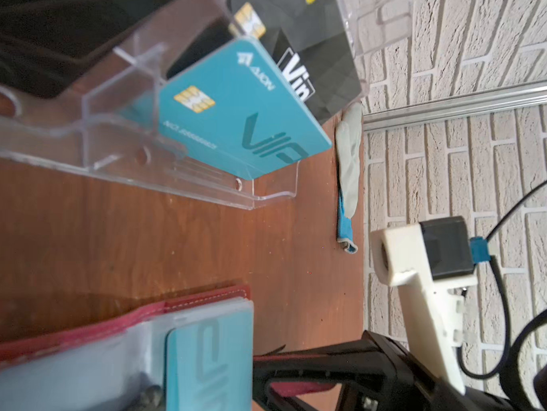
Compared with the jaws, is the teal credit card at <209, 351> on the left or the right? left
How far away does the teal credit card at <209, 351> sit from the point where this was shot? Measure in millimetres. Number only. 118
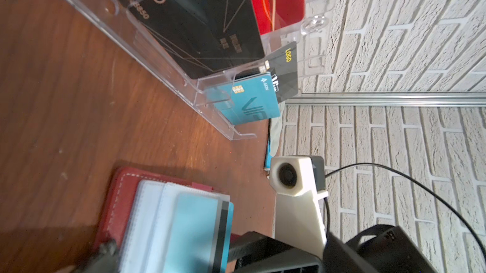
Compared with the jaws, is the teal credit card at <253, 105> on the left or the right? right
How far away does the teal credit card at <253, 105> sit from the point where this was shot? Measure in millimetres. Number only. 204
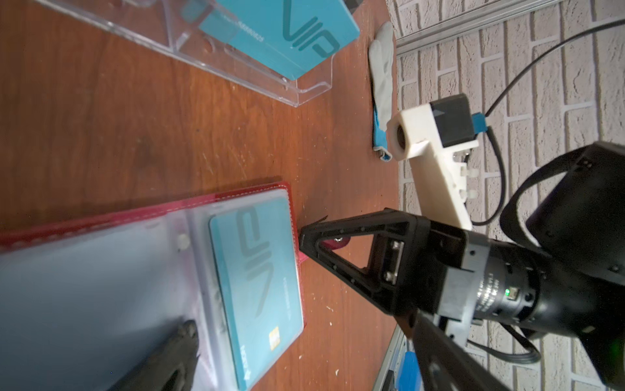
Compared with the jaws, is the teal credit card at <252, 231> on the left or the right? left
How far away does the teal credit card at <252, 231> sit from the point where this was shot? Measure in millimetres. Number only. 116
